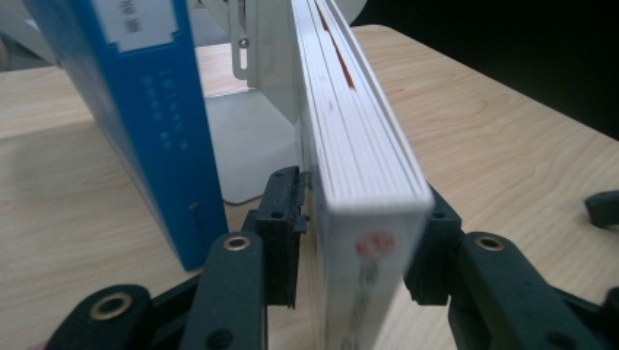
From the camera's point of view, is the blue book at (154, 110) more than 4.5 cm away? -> yes
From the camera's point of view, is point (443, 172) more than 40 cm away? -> no
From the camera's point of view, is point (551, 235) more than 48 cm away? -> no
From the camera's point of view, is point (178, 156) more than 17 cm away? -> no
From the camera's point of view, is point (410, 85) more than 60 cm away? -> no
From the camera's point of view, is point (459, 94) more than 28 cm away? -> yes
